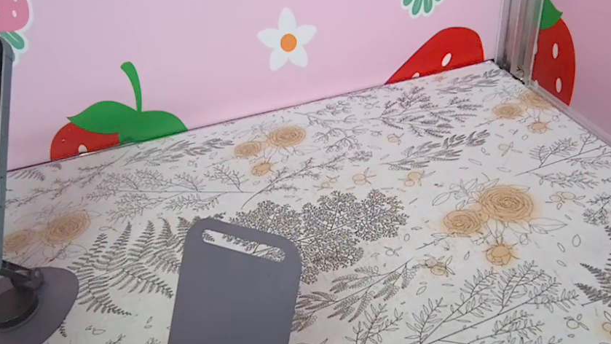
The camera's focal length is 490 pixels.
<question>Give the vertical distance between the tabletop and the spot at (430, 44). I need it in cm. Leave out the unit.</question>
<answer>1.5</answer>
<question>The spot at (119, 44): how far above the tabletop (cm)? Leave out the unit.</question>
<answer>8.4</answer>
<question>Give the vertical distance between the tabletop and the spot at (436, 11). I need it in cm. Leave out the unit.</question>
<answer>5.1</answer>
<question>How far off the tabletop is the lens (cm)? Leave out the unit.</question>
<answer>24.8</answer>
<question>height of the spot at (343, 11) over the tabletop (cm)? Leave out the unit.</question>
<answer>7.1</answer>
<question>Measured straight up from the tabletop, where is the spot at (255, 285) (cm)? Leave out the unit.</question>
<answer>9.9</answer>
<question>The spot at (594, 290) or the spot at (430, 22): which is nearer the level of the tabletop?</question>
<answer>spot at (594, 290)</answer>
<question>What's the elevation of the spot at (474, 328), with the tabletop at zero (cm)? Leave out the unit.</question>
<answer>0.0</answer>
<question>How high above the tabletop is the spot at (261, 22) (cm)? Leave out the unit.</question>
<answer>7.7</answer>
